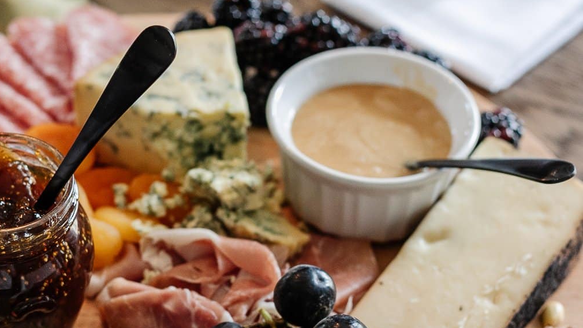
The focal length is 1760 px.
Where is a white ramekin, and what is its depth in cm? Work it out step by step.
Pixel: (354, 191)
Edge pixels: (320, 230), (413, 55)
Span in the image = √((413 − 320)² + (230 − 55)²) = 198 px
Physical span ≈ 7.9 cm
Depth = focal length × physical span / span in the image = 1760 × 7.9 / 198 = 70.2 cm
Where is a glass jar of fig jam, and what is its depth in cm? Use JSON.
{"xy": [0, 252], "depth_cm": 61.3}
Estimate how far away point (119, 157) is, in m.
0.74
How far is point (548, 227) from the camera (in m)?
0.68
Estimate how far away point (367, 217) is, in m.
0.70
